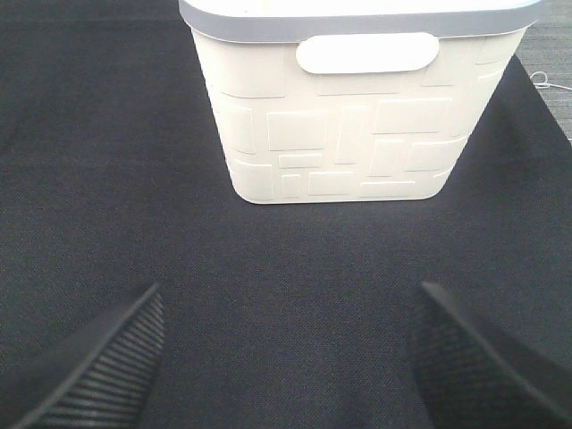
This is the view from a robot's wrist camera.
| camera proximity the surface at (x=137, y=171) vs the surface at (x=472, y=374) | the surface at (x=472, y=374) |
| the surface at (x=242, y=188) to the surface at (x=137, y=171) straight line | 12.0 cm |
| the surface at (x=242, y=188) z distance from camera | 42.7 cm |
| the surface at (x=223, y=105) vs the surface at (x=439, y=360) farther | the surface at (x=223, y=105) |
